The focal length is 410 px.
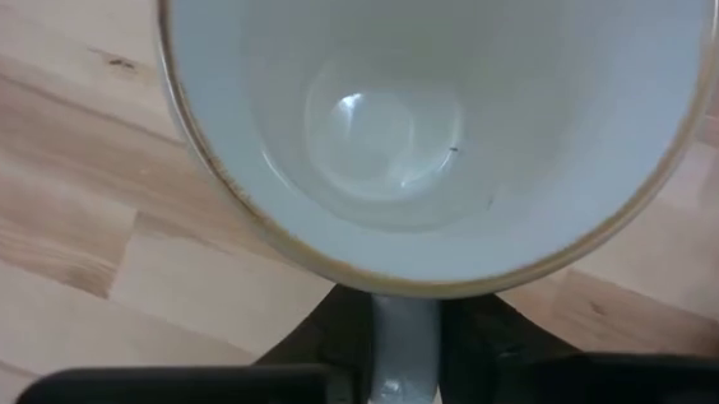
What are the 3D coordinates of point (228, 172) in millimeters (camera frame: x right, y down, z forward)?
(-22, -5, 69)

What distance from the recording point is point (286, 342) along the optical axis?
0.216 feet

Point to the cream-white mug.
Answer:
(439, 116)

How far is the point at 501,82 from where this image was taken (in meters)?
0.11

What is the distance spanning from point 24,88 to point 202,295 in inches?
4.77

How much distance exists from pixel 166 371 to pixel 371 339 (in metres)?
0.05

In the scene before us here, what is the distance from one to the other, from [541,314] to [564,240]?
13.8 cm

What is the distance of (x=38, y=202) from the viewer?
0.600 feet

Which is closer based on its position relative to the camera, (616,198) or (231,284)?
(616,198)

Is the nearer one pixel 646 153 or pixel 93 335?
pixel 646 153

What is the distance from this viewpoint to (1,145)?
181 mm

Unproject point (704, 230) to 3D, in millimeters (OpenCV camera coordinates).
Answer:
(159, 13, 193)

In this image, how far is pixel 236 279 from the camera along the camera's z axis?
0.19 metres

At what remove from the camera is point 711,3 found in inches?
2.84

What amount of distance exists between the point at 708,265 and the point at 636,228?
0.04 m

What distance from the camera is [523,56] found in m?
0.10

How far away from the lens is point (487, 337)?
66 millimetres

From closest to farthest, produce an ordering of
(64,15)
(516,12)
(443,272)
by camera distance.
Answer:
(443,272), (516,12), (64,15)
